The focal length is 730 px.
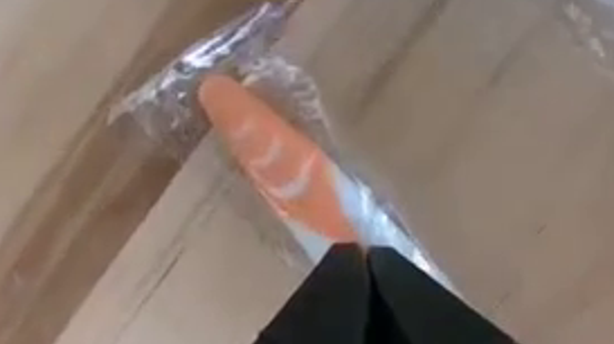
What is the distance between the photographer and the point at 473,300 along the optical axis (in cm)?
12.8

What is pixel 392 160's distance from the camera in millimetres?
123

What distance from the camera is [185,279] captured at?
0.127m

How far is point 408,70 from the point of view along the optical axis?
121mm

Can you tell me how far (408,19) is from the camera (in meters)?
0.119

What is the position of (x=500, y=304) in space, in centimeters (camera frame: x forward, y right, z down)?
(12.8, 3.4, 2.3)

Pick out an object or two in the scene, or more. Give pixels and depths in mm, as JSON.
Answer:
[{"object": "wrapped orange-handled toothbrush", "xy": [268, 160], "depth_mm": 120}]

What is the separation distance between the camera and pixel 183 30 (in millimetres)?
119

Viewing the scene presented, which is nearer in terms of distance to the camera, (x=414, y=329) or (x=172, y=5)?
(x=414, y=329)

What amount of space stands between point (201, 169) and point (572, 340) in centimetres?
7.1

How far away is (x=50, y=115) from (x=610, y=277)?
100mm

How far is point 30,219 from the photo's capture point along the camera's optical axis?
0.411ft

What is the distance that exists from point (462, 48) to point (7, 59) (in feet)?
0.247

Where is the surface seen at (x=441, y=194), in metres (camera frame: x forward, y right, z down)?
(0.124, 0.023, 0.004)

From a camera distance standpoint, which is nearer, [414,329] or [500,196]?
[414,329]

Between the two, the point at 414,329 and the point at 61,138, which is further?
the point at 61,138

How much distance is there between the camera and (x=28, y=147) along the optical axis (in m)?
0.123

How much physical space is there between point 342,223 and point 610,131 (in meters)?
0.048
